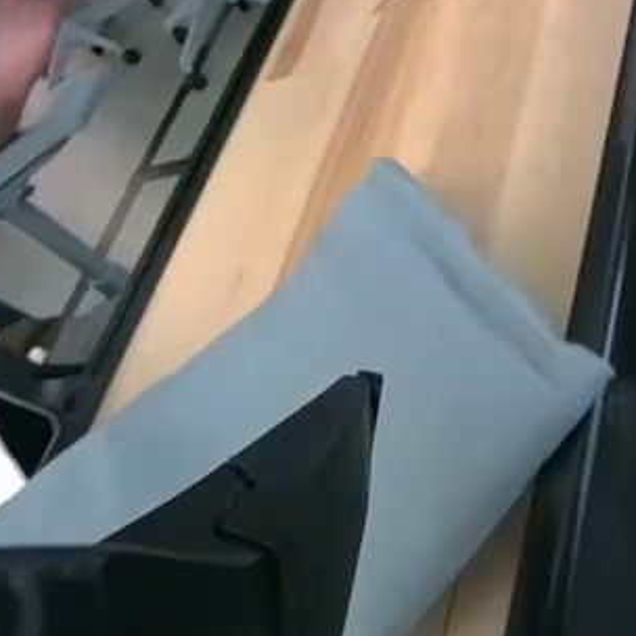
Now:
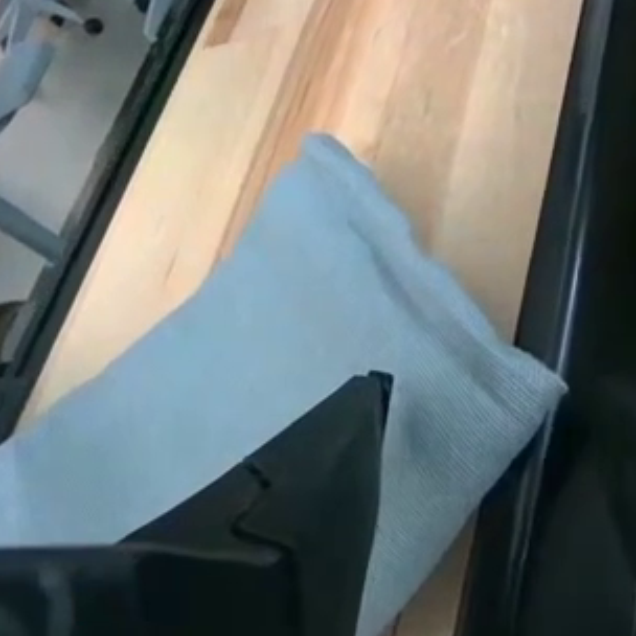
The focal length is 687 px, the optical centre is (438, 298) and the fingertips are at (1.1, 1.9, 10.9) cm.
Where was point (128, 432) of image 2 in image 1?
[206, 422]
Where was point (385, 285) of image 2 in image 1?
[450, 288]
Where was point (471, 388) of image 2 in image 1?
[527, 373]
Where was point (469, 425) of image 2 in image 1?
[523, 406]
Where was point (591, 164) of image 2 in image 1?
[632, 185]
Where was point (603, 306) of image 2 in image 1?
out of view
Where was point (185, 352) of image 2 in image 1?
[258, 352]
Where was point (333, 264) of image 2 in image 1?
[399, 271]
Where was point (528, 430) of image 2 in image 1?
[580, 409]
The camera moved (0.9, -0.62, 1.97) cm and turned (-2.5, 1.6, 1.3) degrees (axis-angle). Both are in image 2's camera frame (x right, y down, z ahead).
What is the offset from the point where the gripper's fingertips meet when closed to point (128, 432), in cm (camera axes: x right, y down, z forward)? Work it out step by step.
Match in image 1: (206, 422)
Lens distortion: small
Without the rotation = (206, 422) rotated by (2.5, -1.6, -1.3) degrees = (189, 398)
Disparity in x = 189 - 128 = 61 px
Pixels from centre = 189 - 438 = -249 px
Depth = (focal length * move right - pixels from centre * move ahead) / disparity = (687 * 0.9 - (-249) * 1.97) / 61 = (618.3 - (-490.53)) / 61 = 1108.83 / 61 = 18.2 cm
Right of the camera = (x - centre x) * depth / focal length = (128 - 438) * 18.2 / 687 = -8.2 cm
Down from the camera = (y - centre y) * depth / focal length = (432 - 298) * 18.2 / 687 = 3.5 cm
Offset = (right, down, depth) - fingertips = (-8.2, 3.5, 18.2) - (1.1, 1.9, 10.9) = (-9.3, 1.6, 7.3) cm
Between the fingers? no
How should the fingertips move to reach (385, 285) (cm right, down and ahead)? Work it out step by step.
Match in image 1: (450, 288)
Lens distortion: small
Without the rotation = (450, 288) rotated by (2.5, -1.6, -1.3) degrees = (430, 258)
Disparity in x = 430 - 385 = 45 px
Pixels from centre = 430 - 438 = -8 px
Depth = (focal length * move right - pixels from centre * move ahead) / disparity = (687 * 0.9 - (-8) * 1.97) / 45 = (618.3 - (-15.76)) / 45 = 634.06 / 45 = 14.1 cm
Right of the camera = (x - centre x) * depth / focal length = (385 - 438) * 14.1 / 687 = -1.1 cm
Down from the camera = (y - centre y) * depth / focal length = (285 - 298) * 14.1 / 687 = -0.3 cm
Offset = (right, down, depth) - fingertips = (-1.1, -0.3, 14.1) - (1.1, 1.9, 10.9) = (-2.2, -2.2, 3.2) cm
Between the fingers? no
